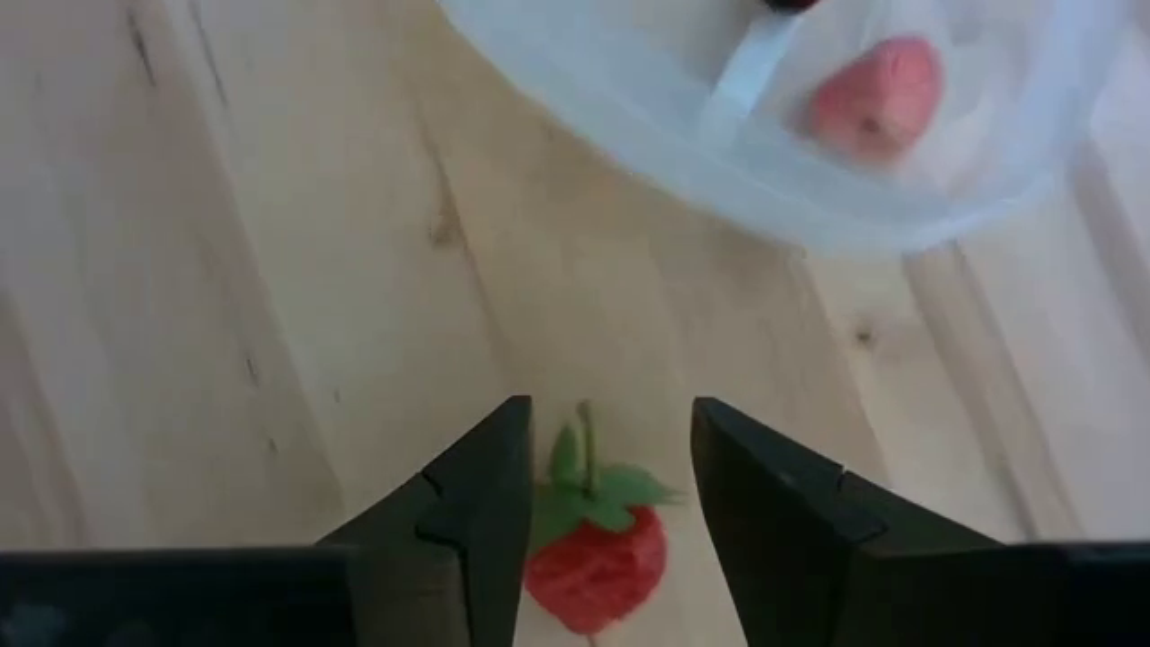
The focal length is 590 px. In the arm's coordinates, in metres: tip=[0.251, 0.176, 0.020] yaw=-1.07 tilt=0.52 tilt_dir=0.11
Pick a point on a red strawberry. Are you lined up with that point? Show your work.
Red strawberry: pixel (599, 552)
Going straight down, the gripper lands at: (580, 413)
Error right in the picture ≈ -0.001 m
Error up in the picture ≈ -0.028 m
Picture right, in the arm's axes = (cos(yaw), sin(yaw)) = (cos(-1.07), sin(-1.07)) = (0.480, -0.877)
Picture up, in the arm's axes = (-sin(yaw), cos(yaw)) = (0.877, 0.480)
Move = error right × picture right + error up × picture up = -0.001 × (0.480, -0.877) + (-0.028) × (0.877, 0.480) = (-0.025, -0.013) m
Target = tip + move = (0.251, 0.176) + (-0.025, -0.013) = (0.226, 0.163) m
Length of the move = √((-0.025)² + (-0.013)²) = 0.028 m
Lined up (within 0.02 m)? 0.028 ≥ 0.02, so no
